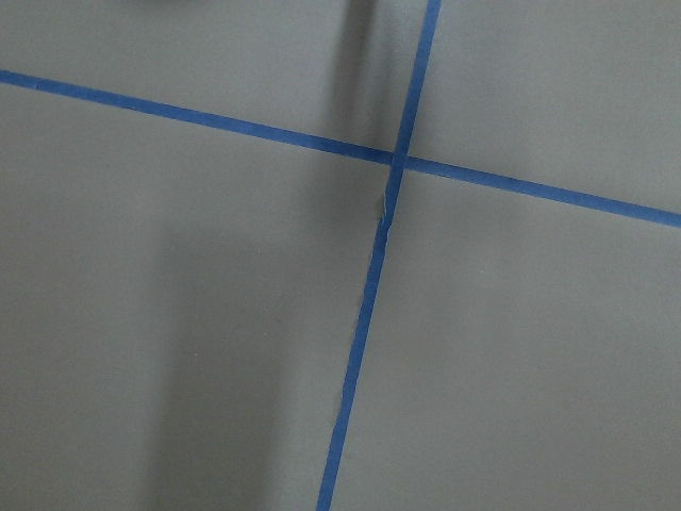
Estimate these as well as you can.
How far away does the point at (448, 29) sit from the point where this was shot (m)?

0.381 m

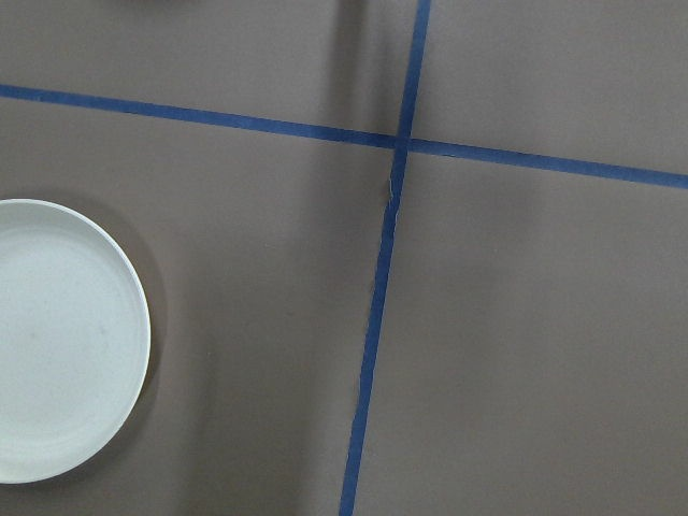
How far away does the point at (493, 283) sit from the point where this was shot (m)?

0.368 m

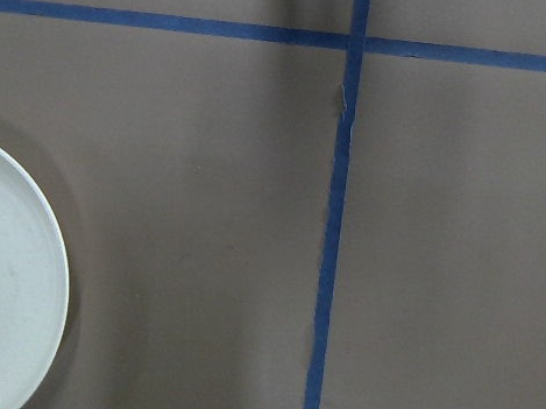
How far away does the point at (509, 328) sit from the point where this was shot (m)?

0.345 m

